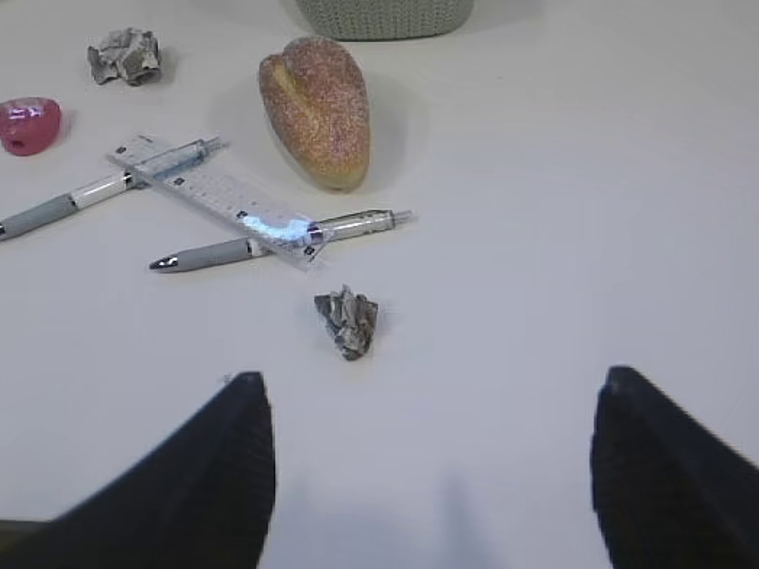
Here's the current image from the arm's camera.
[request] how wide would u say the paper is
[reply] 2.8 centimeters
[request] For this image, determine the depth of the paper.
1: 36.0 centimeters
2: 95.4 centimeters
3: 58.6 centimeters
[reply] 1: 36.0 centimeters
